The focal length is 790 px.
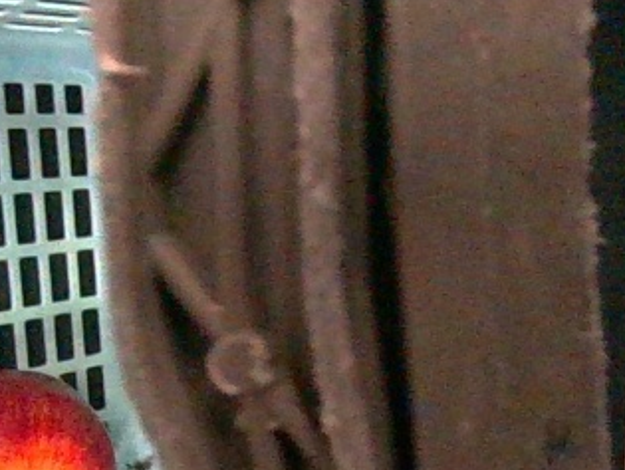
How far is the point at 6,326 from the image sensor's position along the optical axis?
0.32m

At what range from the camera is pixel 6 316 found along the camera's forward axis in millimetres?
318

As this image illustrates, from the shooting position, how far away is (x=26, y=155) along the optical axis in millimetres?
318

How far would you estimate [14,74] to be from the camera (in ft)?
1.02

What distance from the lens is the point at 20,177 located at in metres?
0.32

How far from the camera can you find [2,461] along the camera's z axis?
0.854ft
